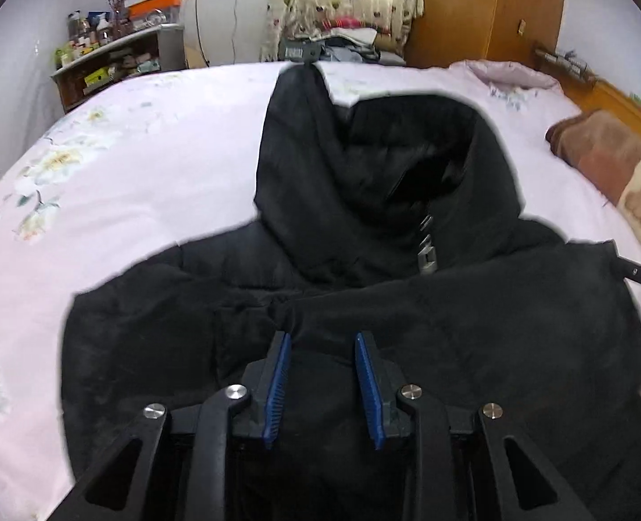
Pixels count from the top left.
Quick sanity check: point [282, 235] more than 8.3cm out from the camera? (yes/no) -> Yes.
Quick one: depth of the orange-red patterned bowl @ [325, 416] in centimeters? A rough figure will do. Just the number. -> No orange-red patterned bowl in view.
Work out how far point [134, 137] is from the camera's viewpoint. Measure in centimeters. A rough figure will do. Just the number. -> 33
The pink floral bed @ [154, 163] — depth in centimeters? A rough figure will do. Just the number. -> 28
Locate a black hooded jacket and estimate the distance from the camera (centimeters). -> [368, 212], 20cm
